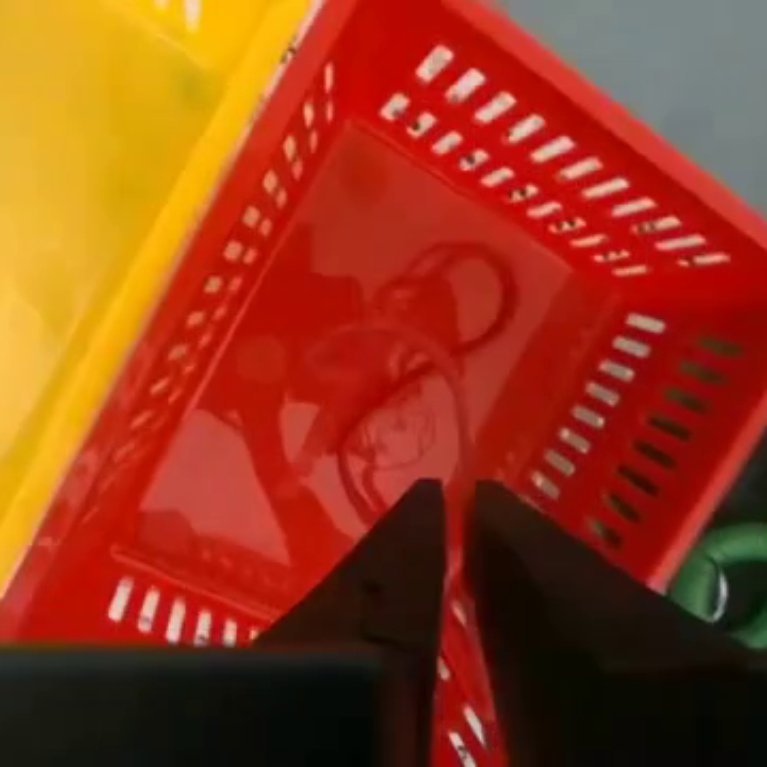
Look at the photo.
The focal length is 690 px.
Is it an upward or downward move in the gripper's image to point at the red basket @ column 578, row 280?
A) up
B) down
A) up
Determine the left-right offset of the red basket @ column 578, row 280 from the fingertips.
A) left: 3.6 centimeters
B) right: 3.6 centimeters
B) right: 3.6 centimeters
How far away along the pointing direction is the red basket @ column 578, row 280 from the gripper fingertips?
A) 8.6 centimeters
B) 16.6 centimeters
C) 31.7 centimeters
A) 8.6 centimeters
